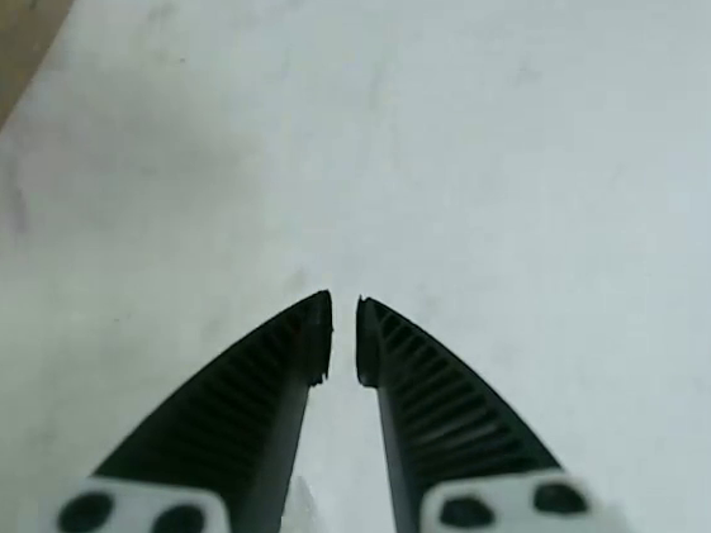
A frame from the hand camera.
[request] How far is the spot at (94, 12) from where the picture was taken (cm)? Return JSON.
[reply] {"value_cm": 17.5}
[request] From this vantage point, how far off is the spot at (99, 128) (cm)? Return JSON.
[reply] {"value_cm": 17.4}
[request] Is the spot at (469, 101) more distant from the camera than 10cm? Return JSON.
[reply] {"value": true}
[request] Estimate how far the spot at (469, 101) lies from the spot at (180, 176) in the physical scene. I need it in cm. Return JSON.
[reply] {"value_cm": 11.2}
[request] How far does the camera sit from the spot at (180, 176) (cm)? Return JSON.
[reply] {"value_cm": 18.2}
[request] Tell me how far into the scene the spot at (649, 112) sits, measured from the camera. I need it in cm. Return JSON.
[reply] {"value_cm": 25.4}
